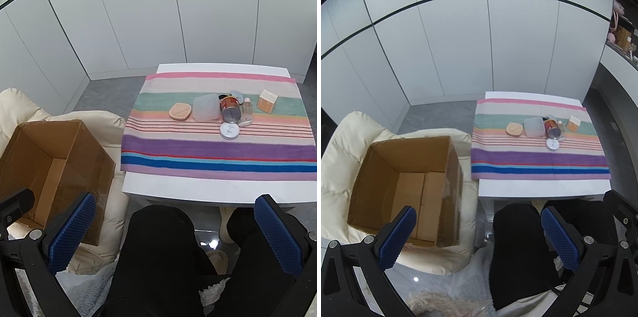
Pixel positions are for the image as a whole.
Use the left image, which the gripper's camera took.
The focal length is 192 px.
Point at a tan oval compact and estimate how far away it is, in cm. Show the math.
Pixel: (180, 111)
Opposite edges: (169, 111), (191, 112)
Size in pixels = sqrt((191 - 169)**2 + (112 - 111)**2) = 22 px
Real size ~ 6.9 cm
Depth = focal length * real size / size in pixels = 192 * 6.9 / 22 = 60.2 cm
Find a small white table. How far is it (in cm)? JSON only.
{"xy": [219, 189], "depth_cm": 44.9}
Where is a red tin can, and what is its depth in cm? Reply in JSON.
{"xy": [230, 110], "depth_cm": 50.2}
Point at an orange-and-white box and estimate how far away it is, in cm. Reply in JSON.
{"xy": [266, 101], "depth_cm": 51.4}
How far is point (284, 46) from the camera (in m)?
0.964
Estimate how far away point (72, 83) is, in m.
1.340
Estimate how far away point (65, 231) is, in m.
0.074
